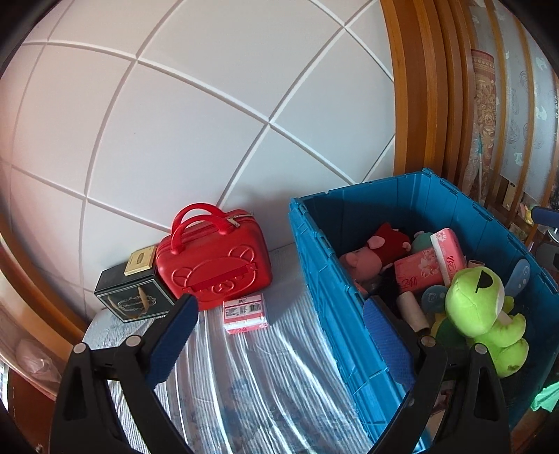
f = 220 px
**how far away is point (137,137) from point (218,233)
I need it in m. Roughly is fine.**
It's about 0.34 m.

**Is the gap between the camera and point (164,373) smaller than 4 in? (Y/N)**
Y

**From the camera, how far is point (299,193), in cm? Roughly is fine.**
I'd say 69 cm.

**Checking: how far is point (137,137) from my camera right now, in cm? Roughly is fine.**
The depth is 43 cm.

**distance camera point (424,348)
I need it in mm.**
63 mm, roughly.

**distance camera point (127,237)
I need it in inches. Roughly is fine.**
Its depth is about 22 in.

